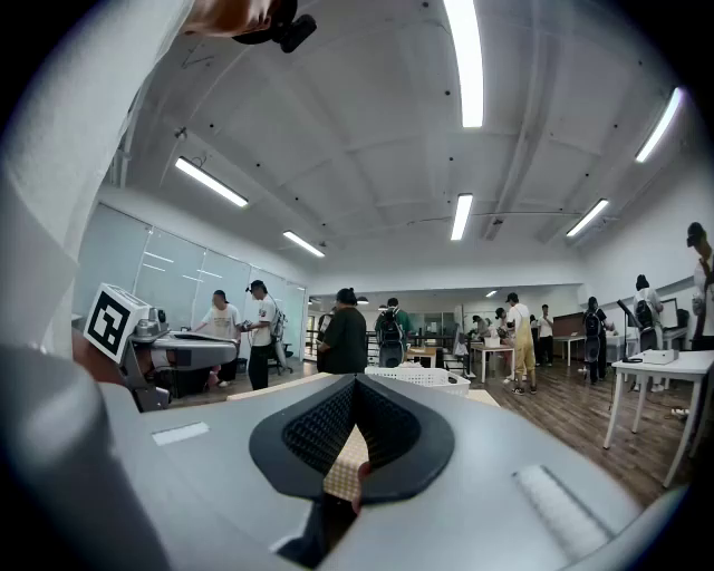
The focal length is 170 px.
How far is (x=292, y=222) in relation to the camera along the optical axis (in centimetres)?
378.9

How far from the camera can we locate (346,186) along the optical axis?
2.860m

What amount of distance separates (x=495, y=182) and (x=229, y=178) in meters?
4.670

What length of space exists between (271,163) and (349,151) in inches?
51.48

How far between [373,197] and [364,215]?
609 mm

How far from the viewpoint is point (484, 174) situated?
2.036m

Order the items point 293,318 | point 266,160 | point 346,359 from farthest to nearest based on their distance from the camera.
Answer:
1. point 293,318
2. point 266,160
3. point 346,359

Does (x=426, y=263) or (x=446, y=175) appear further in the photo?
(x=426, y=263)

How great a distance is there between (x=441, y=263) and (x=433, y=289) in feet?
2.198

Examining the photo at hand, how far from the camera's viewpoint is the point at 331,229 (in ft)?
13.902

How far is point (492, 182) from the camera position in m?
2.119

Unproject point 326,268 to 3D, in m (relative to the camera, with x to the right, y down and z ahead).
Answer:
(-0.967, -0.602, 5.189)

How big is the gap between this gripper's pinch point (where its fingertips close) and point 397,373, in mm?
696

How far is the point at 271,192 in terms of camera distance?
2680 mm

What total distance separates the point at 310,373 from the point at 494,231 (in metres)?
5.234

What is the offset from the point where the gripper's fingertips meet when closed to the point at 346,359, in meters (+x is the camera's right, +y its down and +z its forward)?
(-0.089, 0.582, 1.308)

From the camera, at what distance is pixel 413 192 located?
2.872 m

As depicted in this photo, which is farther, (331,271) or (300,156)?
(331,271)

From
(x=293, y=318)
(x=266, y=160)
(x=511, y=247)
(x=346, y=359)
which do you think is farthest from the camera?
(x=293, y=318)

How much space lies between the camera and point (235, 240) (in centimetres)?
299.8

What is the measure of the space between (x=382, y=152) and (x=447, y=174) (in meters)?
1.133

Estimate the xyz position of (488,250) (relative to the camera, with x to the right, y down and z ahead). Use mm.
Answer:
(3126, -890, 3403)

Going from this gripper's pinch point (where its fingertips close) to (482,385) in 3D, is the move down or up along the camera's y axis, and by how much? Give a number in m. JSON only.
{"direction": "down", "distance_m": 1.805}

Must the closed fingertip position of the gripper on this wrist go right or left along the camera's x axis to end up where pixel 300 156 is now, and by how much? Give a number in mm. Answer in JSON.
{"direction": "left", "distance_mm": 886}

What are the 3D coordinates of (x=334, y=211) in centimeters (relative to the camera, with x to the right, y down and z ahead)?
(-51.5, -169.5, 354.5)

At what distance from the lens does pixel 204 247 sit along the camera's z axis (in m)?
2.404
